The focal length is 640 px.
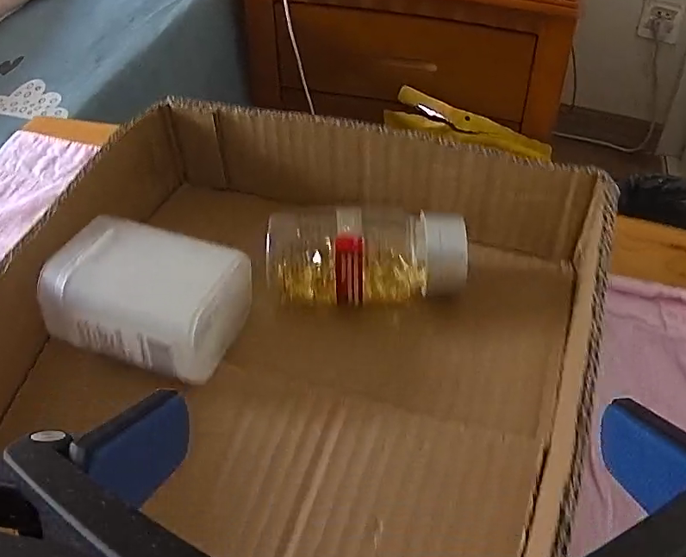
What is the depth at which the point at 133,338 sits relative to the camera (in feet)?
0.864

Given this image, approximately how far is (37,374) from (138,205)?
0.113 meters

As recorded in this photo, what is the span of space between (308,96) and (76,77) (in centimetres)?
38.1

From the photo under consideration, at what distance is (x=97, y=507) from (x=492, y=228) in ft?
0.937

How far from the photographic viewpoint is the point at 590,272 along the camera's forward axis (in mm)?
256

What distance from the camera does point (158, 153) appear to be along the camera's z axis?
1.161 ft

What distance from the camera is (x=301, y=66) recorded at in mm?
910

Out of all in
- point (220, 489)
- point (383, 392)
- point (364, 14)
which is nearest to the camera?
point (220, 489)

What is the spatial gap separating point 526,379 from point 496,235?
8.8 centimetres

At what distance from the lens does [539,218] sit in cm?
31.6

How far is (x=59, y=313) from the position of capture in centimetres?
27.1

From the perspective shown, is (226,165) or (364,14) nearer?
(226,165)

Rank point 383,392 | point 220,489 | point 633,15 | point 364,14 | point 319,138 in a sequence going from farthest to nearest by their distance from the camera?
1. point 633,15
2. point 364,14
3. point 319,138
4. point 383,392
5. point 220,489

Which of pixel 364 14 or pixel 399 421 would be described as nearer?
pixel 399 421

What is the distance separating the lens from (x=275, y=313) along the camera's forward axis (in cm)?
31.4

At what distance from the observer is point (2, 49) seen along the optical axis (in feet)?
2.372

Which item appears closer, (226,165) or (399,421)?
(399,421)

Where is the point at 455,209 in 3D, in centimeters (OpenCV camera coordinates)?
(5.8, -3.6, 33.0)

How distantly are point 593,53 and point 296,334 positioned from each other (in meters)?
1.106

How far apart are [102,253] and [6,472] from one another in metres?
0.209

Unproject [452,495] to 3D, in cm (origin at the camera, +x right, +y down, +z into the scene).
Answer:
(4.2, 8.7, 24.3)

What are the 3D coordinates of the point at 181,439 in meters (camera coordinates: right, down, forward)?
(-0.034, 0.033, 0.127)

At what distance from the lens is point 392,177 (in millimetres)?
330
